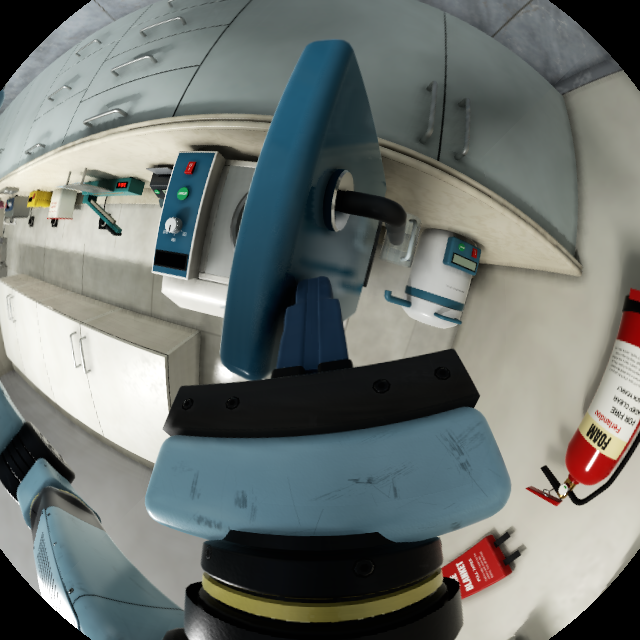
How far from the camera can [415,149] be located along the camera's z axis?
338 millimetres

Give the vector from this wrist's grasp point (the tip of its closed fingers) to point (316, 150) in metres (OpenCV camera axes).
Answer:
(0.000, -0.080, -0.043)

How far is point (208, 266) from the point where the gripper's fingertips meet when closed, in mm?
397

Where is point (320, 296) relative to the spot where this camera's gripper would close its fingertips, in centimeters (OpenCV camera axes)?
(0.2, 0.3, -2.9)

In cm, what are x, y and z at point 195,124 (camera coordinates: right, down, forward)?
(-22.2, -34.8, 27.8)

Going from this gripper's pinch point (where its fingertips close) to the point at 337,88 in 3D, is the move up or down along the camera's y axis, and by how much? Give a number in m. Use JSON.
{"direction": "up", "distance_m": 0.131}

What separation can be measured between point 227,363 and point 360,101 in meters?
0.228

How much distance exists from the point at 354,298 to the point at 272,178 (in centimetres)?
27.8

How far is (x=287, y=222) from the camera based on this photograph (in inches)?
4.62

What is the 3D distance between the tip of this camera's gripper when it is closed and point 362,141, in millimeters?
156

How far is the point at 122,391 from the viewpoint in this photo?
0.704 m

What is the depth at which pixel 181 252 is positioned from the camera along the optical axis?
1.318 feet

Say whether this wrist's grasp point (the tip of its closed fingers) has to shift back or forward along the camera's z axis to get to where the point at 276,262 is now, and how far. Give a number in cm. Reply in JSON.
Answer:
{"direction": "back", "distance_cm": 3.1}

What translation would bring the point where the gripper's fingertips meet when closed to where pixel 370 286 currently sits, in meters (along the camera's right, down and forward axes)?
(0.206, -0.120, 0.783)

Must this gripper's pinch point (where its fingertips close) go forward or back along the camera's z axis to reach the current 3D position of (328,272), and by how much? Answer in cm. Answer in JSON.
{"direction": "forward", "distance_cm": 4.7}

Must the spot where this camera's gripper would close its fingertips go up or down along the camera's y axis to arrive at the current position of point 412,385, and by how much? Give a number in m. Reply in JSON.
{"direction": "down", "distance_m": 0.032}

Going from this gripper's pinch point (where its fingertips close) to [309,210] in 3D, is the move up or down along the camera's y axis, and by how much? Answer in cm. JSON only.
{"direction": "up", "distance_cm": 4.8}

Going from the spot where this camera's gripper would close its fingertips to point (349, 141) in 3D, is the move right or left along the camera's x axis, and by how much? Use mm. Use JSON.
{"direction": "right", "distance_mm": 25}

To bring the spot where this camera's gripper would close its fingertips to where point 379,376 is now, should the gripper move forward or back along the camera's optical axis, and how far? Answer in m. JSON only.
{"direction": "back", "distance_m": 0.090}

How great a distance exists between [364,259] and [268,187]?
264mm
